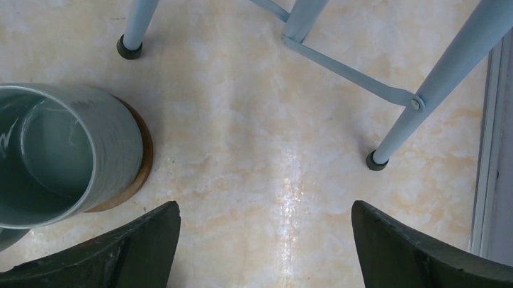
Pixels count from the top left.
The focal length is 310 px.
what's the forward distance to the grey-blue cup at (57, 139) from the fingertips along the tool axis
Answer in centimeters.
10.5 centimeters.
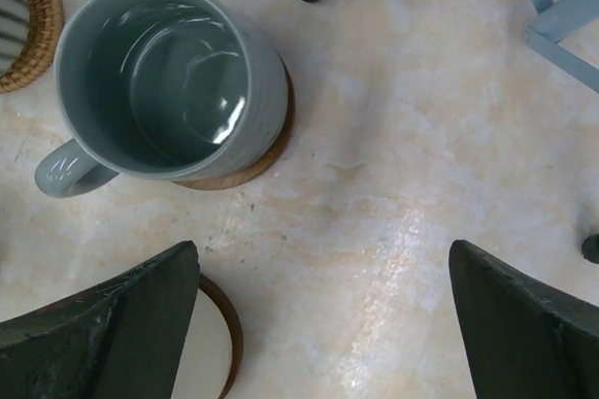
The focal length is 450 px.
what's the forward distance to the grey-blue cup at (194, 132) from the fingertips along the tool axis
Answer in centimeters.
13.1 centimeters.
